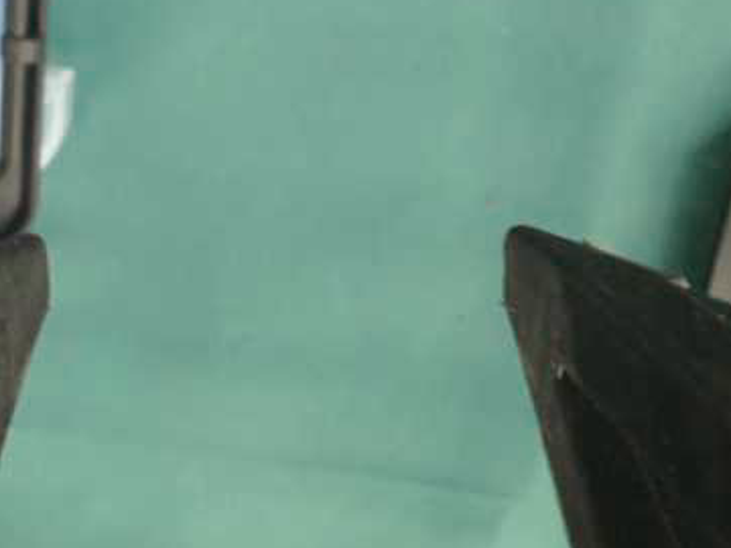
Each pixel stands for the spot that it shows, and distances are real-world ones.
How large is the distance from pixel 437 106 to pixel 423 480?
0.412 feet

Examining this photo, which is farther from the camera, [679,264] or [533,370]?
[679,264]

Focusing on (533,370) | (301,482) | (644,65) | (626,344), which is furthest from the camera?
(301,482)

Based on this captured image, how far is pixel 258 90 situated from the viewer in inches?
15.30

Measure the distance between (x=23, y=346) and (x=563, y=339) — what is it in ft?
0.210

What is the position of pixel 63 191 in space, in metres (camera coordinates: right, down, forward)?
(-0.093, -0.025, 0.400)

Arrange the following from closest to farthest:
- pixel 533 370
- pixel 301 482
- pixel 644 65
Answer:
1. pixel 533 370
2. pixel 644 65
3. pixel 301 482

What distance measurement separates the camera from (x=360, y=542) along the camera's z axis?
446mm

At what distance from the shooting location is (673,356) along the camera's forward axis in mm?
113

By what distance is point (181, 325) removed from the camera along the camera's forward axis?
41.7 centimetres

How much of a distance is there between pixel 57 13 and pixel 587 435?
283mm

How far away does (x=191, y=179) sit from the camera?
39.9 cm

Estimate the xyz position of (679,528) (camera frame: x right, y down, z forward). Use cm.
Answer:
(2.8, 2.2, 12.0)

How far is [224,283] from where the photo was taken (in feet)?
1.351

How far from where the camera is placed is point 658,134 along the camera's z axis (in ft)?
1.290

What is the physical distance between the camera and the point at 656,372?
11.6 cm

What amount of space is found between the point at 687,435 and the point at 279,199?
29.7 cm

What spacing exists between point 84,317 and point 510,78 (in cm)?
15.2

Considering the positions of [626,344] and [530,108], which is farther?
[530,108]

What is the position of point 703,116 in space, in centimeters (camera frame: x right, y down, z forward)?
(9.9, -4.6, 39.1)

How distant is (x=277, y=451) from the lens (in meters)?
0.433

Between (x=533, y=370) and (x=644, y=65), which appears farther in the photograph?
(x=644, y=65)

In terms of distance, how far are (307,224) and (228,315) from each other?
40 mm
